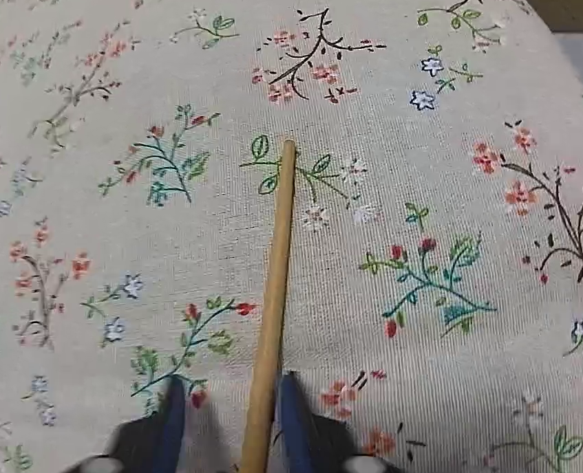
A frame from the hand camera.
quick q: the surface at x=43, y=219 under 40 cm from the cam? Yes
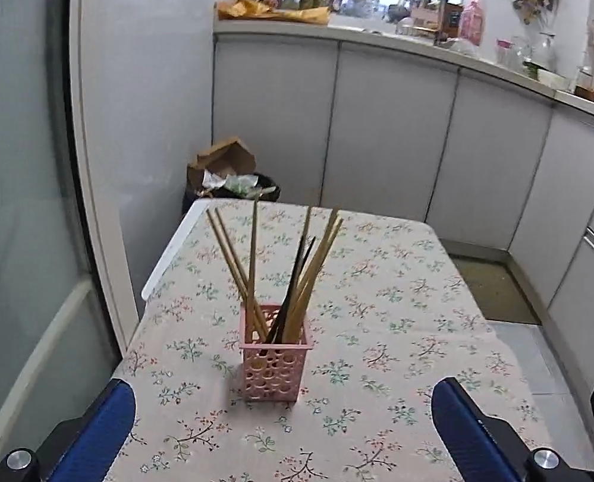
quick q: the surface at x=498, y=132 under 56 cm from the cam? No
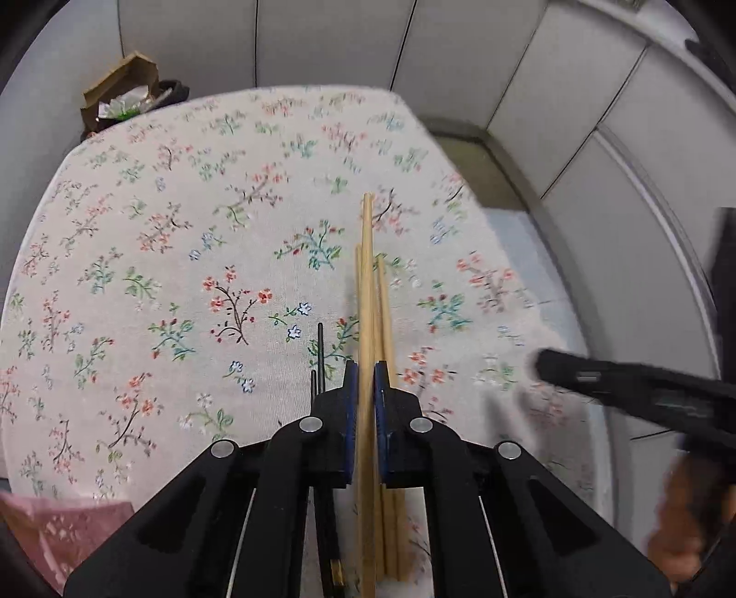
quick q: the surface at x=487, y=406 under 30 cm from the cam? Yes
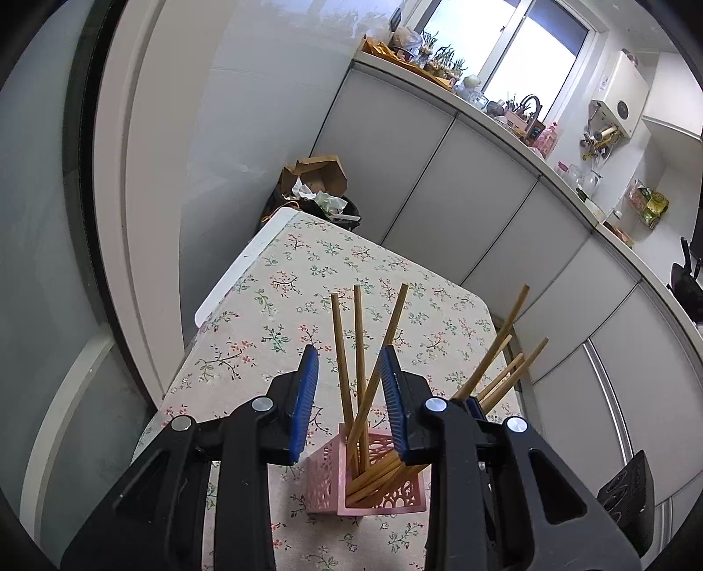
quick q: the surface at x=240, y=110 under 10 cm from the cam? No
